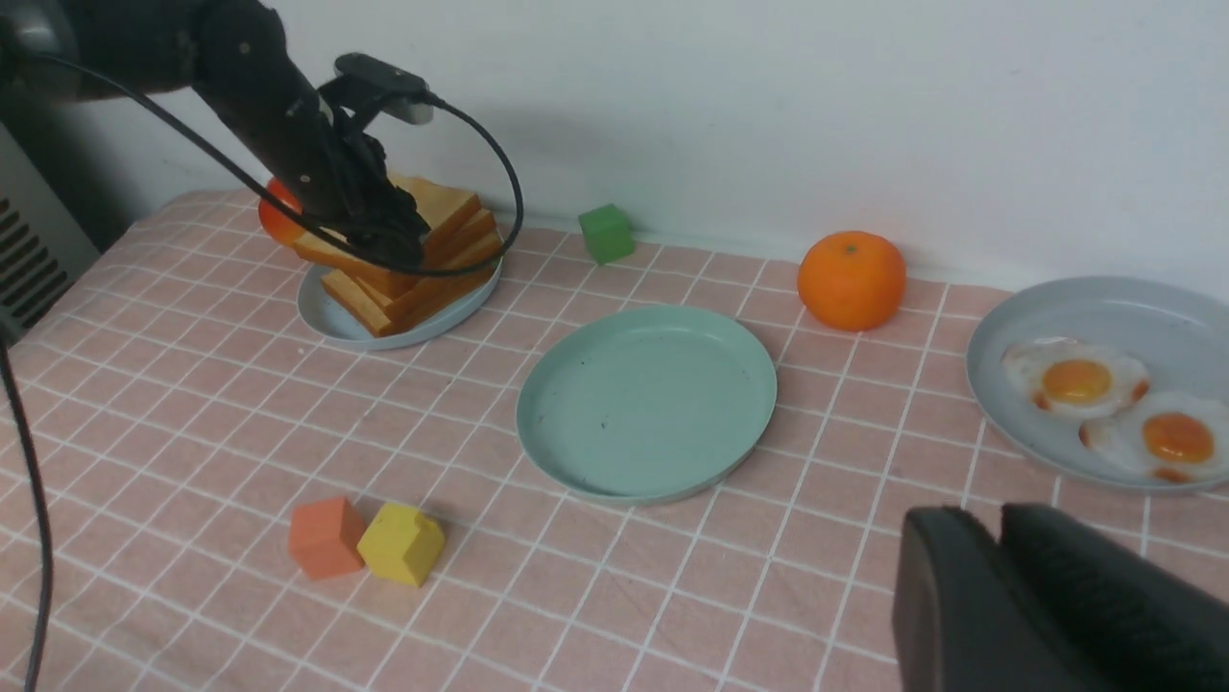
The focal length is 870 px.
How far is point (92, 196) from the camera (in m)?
1.177
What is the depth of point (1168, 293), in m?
0.593
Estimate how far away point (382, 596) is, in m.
0.554
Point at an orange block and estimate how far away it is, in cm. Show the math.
Pixel: (326, 522)
Opposite edges: (319, 502), (335, 575)
Apparent size = √((335 - 319)² + (575 - 502)²) = 75 px
True size ≈ 4.8 cm
Depth = focal length · true size / apparent size = 870 · 4.8 / 75 = 55.7 cm
